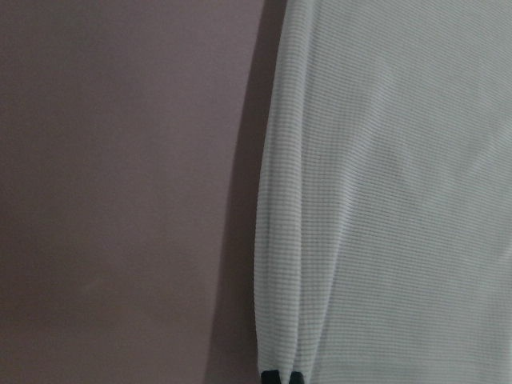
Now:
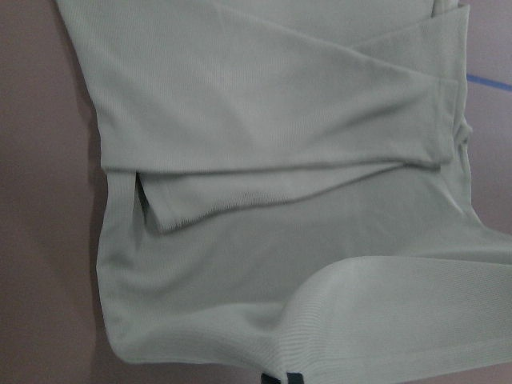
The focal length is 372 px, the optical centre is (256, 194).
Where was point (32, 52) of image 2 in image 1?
out of view
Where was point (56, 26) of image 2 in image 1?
out of view
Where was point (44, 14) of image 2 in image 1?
out of view
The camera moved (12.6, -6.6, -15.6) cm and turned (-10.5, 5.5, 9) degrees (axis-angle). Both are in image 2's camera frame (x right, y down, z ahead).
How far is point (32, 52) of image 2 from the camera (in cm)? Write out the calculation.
Same point in image 1: out of view, so can't triangulate
Estimated depth ≈ 30.2 cm
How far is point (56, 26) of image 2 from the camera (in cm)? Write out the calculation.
Same point in image 1: out of view, so can't triangulate
Estimated depth ≈ 30.8 cm
